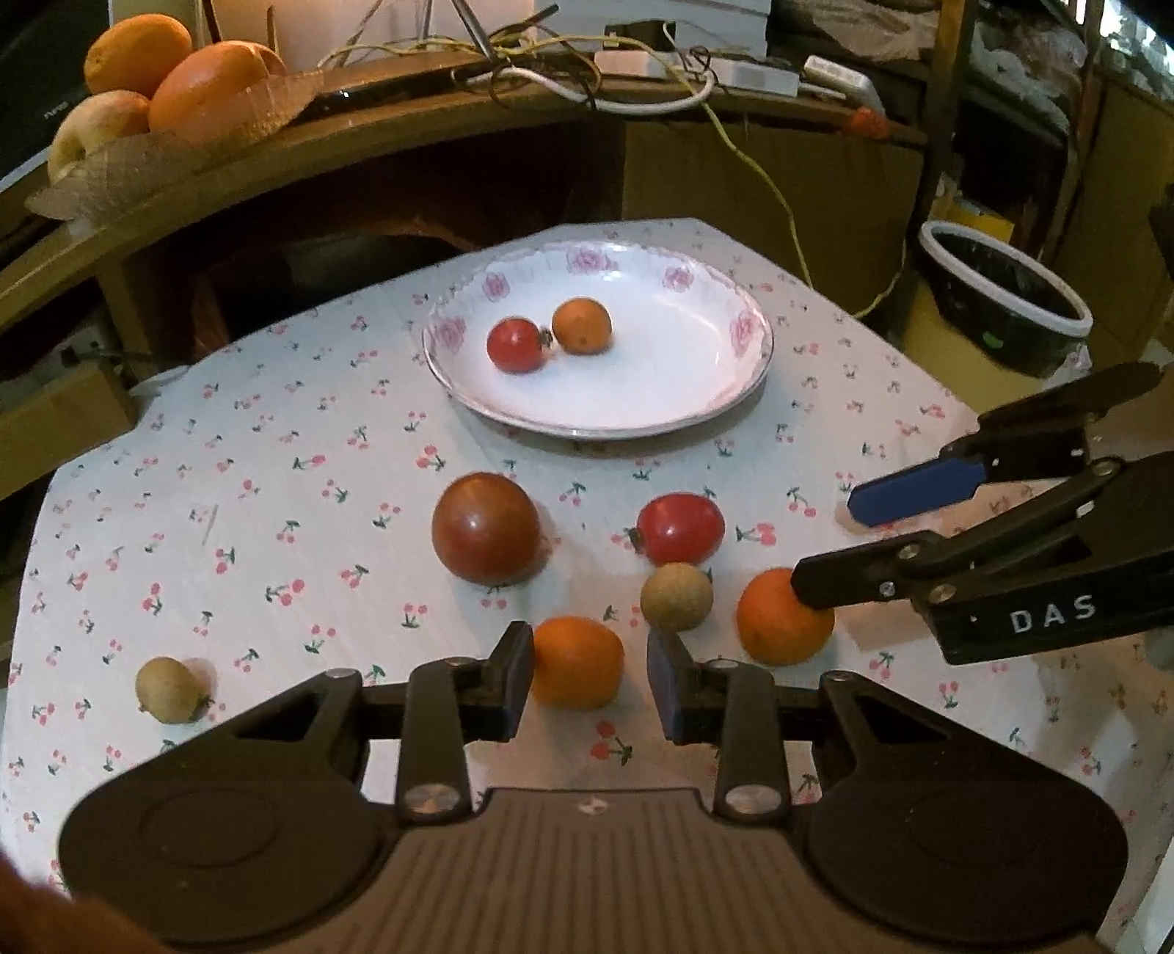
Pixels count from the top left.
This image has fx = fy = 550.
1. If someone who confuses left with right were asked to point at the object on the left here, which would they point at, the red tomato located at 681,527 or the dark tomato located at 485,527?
the red tomato
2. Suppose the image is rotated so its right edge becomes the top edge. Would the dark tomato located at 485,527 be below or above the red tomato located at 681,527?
below
